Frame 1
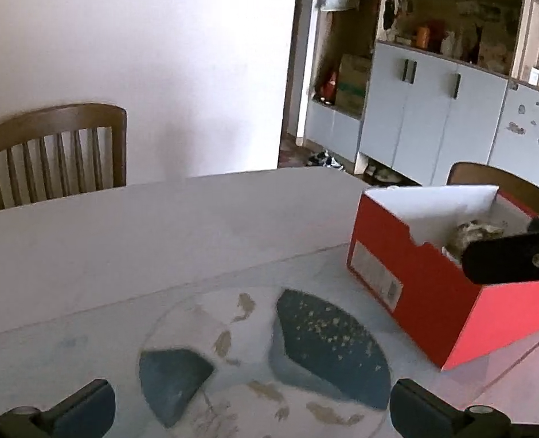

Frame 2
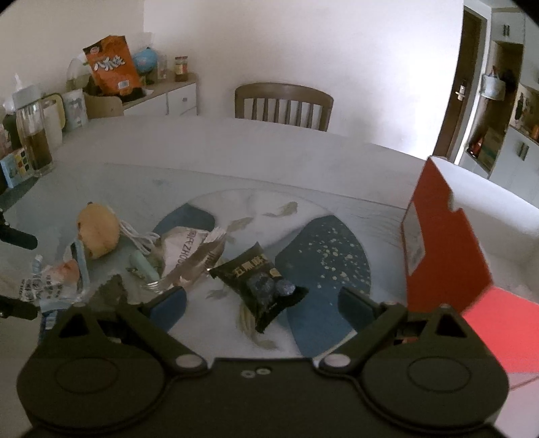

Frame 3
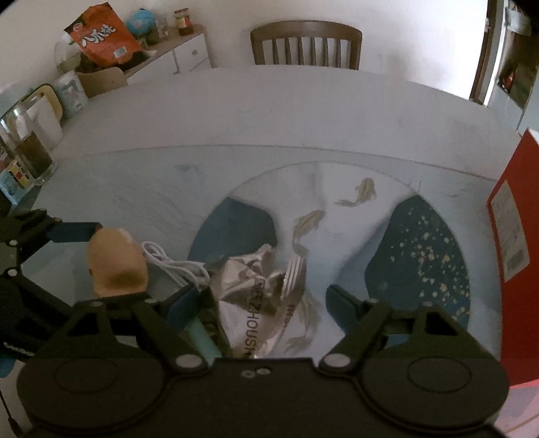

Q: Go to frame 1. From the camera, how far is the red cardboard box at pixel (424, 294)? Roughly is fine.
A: approximately 426mm
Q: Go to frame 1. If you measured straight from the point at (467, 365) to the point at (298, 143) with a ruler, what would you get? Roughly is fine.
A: approximately 3169mm
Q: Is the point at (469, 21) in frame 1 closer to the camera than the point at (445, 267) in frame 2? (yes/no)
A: no
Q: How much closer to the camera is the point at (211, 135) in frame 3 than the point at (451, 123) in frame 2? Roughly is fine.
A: 1851mm
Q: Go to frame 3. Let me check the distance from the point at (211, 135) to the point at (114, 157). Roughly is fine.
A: approximately 156mm
